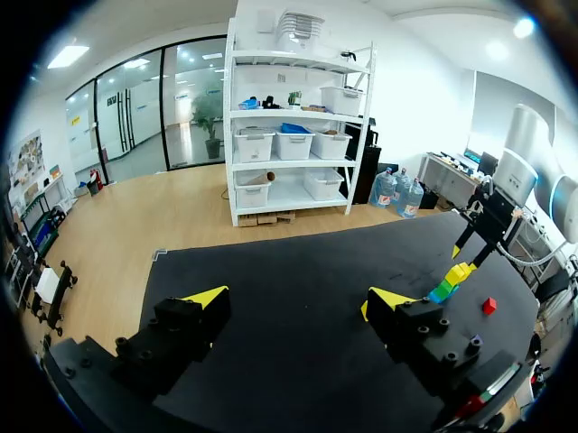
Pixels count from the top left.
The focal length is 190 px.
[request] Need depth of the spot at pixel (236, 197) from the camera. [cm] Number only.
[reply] 153.9
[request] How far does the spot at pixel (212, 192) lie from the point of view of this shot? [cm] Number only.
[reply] 210.7
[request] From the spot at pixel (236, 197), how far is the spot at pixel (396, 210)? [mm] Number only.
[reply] 1790
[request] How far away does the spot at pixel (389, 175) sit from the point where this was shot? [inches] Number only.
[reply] 76.7
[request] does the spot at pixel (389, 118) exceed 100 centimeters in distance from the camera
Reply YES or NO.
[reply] YES.
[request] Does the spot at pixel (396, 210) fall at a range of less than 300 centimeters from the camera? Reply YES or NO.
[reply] YES.
